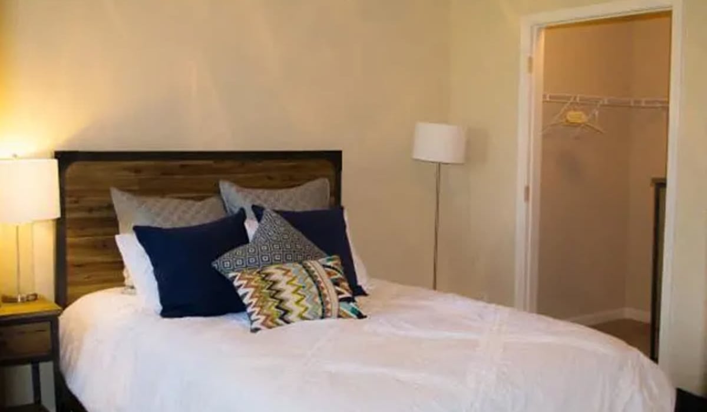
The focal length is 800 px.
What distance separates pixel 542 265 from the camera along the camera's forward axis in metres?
5.48

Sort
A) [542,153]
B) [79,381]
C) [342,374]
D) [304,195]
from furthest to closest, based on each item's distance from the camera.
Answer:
[542,153] → [304,195] → [79,381] → [342,374]

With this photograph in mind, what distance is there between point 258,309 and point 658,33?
13.4ft

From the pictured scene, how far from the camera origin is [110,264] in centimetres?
374

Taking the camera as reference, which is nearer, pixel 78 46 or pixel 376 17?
pixel 78 46

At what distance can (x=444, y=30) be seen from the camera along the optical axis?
502 centimetres

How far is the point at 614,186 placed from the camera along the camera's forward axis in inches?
230

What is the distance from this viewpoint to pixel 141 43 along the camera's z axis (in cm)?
386

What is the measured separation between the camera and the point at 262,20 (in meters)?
4.24

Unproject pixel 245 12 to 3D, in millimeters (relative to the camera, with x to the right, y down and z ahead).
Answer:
(-567, -1014, 4172)

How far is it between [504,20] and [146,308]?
9.00 ft

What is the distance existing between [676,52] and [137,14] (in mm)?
2617

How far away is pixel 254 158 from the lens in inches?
165

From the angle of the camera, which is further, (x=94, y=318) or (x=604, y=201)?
(x=604, y=201)

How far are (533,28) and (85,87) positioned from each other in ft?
8.17

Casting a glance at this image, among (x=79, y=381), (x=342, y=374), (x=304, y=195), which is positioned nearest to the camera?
(x=342, y=374)

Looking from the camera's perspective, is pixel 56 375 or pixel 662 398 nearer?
pixel 662 398

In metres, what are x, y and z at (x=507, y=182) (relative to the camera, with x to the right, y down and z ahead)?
(0.93, -0.14, 4.78)

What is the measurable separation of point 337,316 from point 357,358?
57 centimetres

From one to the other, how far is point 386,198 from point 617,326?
2.15m

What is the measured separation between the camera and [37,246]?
3617mm

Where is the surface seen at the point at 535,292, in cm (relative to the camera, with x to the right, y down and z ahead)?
(110, 52, 481)

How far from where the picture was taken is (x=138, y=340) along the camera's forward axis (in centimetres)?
300
